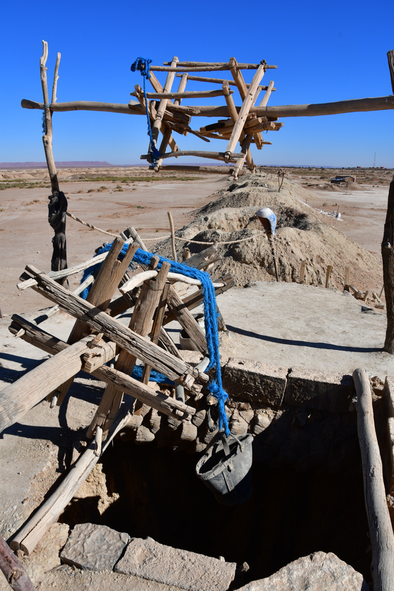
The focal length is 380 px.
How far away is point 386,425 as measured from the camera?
398 cm

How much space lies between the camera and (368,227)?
1931 centimetres

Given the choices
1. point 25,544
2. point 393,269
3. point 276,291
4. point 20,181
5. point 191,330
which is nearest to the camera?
point 25,544

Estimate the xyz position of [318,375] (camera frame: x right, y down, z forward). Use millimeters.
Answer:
(1431, 946, 4523)

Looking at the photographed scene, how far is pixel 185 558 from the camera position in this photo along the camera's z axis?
10.2 feet

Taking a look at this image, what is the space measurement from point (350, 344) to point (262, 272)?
466cm

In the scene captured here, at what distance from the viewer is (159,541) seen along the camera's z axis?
15.5 feet

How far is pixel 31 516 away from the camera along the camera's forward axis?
330cm

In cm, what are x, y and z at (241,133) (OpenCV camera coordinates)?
(58, -208, 491)

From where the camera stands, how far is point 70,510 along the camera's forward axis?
13.0 feet

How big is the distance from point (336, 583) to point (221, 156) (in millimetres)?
4230

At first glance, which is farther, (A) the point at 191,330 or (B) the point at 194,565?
(A) the point at 191,330

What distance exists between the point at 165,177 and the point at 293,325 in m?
61.6

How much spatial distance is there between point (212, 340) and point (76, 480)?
183cm

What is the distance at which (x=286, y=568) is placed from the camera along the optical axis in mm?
2842

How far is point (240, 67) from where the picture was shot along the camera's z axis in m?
4.55

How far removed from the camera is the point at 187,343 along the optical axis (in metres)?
5.14

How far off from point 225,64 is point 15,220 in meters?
19.2

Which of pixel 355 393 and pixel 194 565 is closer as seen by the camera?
pixel 194 565

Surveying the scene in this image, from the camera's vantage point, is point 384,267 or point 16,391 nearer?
point 16,391

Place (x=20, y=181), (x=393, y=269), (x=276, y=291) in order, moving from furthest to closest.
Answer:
1. (x=20, y=181)
2. (x=276, y=291)
3. (x=393, y=269)

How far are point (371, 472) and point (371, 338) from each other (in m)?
2.92

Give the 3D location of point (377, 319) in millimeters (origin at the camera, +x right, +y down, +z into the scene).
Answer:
(3182, 422, 6762)
